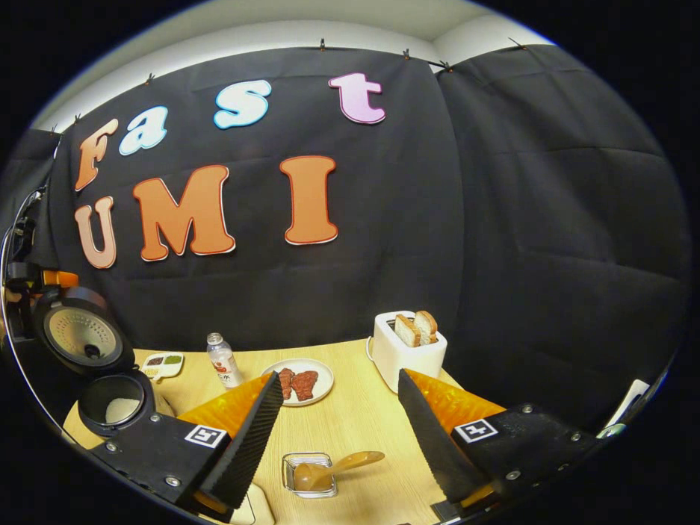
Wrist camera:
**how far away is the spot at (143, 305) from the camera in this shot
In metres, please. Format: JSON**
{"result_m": 0.627}

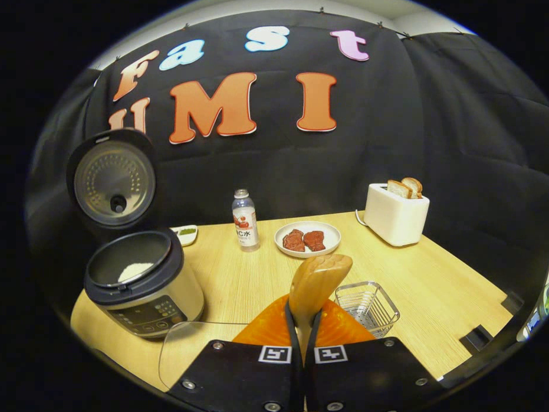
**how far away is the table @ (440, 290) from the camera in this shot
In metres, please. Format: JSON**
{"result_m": 0.249}

